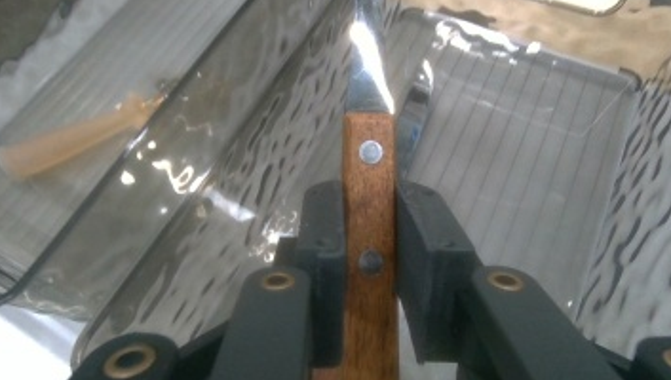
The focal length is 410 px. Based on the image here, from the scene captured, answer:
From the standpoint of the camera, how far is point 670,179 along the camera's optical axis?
0.158 m

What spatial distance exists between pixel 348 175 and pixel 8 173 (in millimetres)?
238

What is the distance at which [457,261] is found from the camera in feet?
0.244

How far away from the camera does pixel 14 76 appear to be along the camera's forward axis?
24.5 cm

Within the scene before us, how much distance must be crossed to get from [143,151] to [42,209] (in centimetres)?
11.8

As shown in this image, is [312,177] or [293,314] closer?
[293,314]

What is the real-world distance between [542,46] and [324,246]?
23.7 cm

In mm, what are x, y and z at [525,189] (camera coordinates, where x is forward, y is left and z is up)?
(215, -99, 0)

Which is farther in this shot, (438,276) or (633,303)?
(633,303)

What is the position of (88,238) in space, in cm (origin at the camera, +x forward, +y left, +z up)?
(14.6, 8.9, -1.7)

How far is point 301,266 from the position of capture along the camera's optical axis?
0.076 m

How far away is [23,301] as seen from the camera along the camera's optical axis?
13.2 cm

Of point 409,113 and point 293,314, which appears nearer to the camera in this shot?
point 293,314

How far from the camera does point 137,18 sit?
284mm

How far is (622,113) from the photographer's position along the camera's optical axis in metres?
0.229

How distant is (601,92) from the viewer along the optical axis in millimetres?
237

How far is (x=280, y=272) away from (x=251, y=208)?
145mm

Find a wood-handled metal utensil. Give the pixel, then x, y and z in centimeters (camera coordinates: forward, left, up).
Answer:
(367, 187), at (9.5, -0.7, 0.1)
